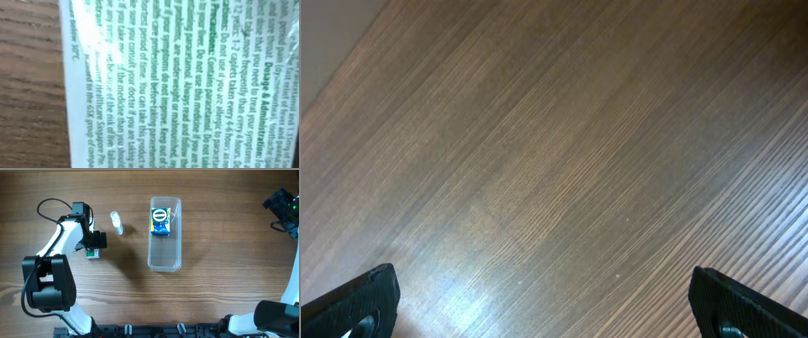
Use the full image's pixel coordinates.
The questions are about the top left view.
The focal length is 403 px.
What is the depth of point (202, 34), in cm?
7.9
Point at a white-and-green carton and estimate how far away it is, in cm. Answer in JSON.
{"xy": [187, 127], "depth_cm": 8.4}
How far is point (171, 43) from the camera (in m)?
0.08
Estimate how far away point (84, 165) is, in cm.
8.7
